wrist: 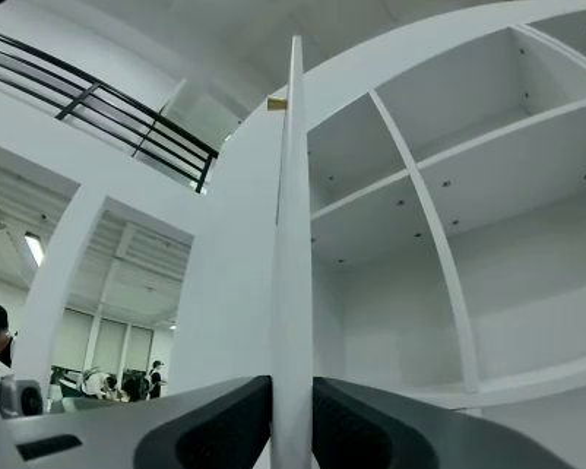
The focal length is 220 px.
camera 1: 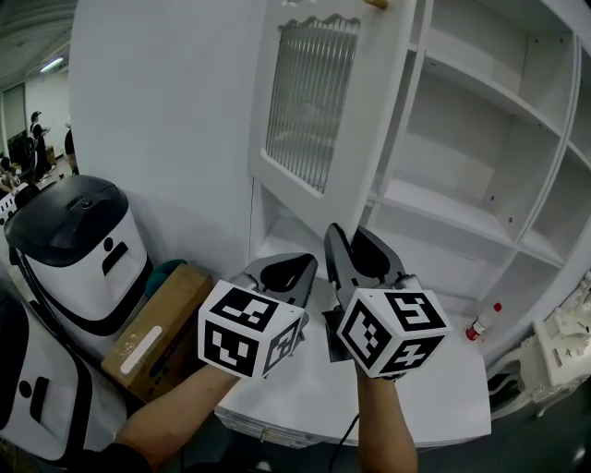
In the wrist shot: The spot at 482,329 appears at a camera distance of 31.9 centimetres.
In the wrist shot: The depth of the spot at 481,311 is 33.6 centimetres.
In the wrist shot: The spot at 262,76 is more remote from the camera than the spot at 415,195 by 381.9 centimetres.
